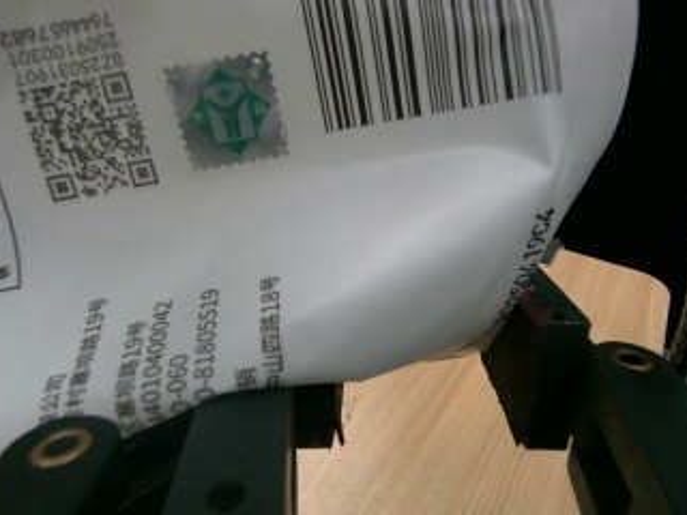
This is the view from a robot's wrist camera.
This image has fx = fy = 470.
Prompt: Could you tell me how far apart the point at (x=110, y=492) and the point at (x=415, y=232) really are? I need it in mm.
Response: About 50 mm

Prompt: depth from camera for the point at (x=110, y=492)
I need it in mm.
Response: About 57 mm

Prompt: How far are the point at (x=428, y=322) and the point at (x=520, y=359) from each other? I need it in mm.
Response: About 21 mm

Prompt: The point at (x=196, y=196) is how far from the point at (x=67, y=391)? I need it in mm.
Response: About 34 mm

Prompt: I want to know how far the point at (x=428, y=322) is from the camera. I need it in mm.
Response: About 69 mm

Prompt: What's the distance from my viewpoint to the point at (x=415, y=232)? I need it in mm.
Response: About 66 mm

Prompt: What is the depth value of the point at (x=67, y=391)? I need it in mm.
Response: About 68 mm

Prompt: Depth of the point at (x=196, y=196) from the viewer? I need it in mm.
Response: About 75 mm

